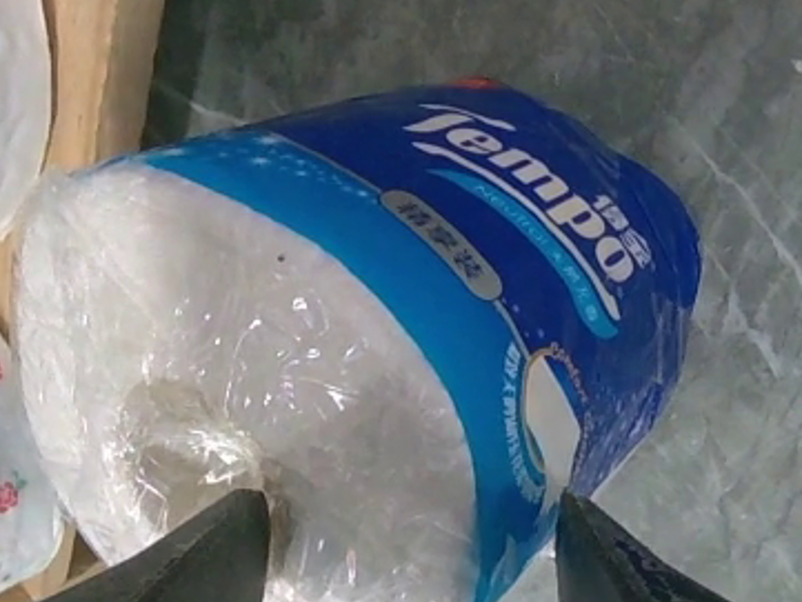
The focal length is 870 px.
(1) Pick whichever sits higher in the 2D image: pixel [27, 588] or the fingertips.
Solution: The fingertips.
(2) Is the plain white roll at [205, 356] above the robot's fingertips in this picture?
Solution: Yes.
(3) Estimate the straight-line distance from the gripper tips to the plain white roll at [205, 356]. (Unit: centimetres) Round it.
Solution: 5 centimetres.
